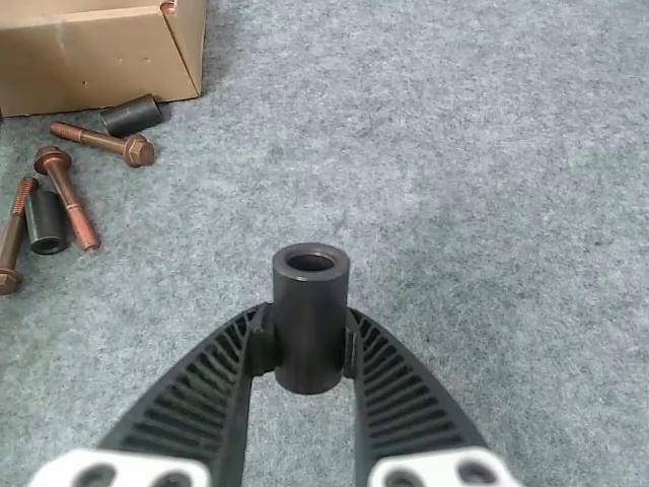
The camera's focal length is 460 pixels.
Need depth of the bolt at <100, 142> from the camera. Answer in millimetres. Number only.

286

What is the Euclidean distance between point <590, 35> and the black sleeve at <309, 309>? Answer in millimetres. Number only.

332

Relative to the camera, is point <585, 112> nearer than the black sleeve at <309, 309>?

No.

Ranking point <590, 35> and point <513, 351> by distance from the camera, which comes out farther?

point <590, 35>

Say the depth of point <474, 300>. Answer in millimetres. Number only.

245

